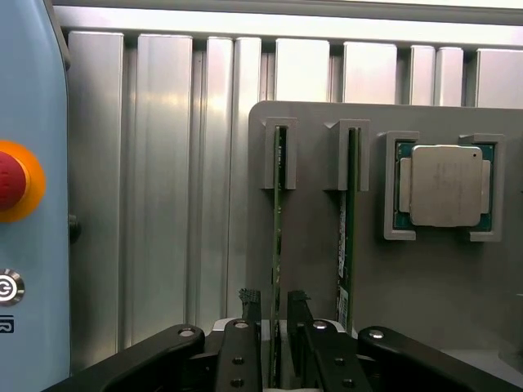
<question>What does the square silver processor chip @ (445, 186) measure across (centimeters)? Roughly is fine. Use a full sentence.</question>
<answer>The square silver processor chip @ (445, 186) is roughly 4 centimeters across.</answer>
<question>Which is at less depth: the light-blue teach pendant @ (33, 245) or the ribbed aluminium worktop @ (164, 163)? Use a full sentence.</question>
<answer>In the depth comparison of the light-blue teach pendant @ (33, 245) and the ribbed aluminium worktop @ (164, 163), the closer one is the light-blue teach pendant.</answer>
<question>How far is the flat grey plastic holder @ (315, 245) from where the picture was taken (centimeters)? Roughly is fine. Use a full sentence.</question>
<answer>The range from the camera to the flat grey plastic holder @ (315, 245) is 18 centimeters.</answer>
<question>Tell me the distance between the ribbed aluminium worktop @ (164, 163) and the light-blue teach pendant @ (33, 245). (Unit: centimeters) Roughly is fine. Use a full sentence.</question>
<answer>distance from the ribbed aluminium worktop @ (164, 163) to the light-blue teach pendant @ (33, 245) is roughly 8 centimeters</answer>
